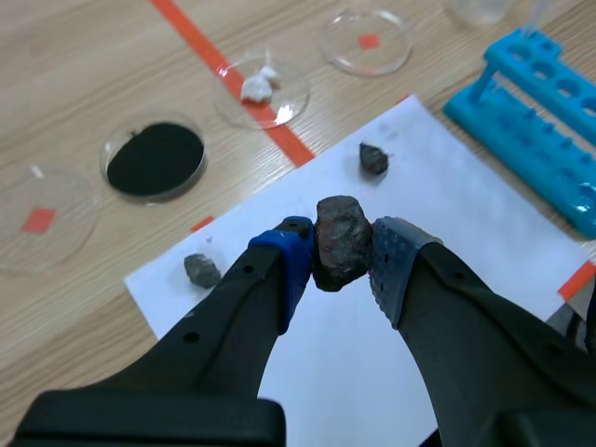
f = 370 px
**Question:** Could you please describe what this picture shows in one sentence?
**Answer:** A gripper holds a dark, rough stone above a white sheet where two other stones lie, with clear dishes and a blue rack around it on a wood-patterned surface.

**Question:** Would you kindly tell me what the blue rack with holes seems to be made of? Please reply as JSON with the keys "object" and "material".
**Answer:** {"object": "blue rack with holes", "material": "plastic"}

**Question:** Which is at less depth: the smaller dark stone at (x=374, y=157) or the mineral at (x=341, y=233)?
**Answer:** mineral

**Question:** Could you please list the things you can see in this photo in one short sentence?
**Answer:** I can see dark stones, a white sheet, clear round dishes, a blue rack, red tape and gripper fingers on a wooden-looking table.

